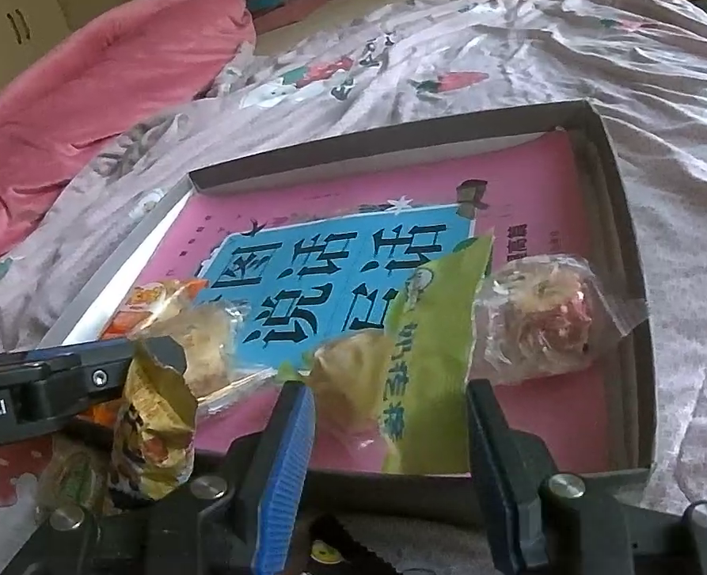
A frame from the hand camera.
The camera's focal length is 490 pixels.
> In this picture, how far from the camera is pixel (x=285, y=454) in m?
0.092 meters.
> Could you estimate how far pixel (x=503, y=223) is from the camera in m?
0.229 meters.
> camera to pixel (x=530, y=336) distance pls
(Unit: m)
0.140 meters.
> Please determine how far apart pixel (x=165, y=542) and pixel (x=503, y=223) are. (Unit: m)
0.207 meters.
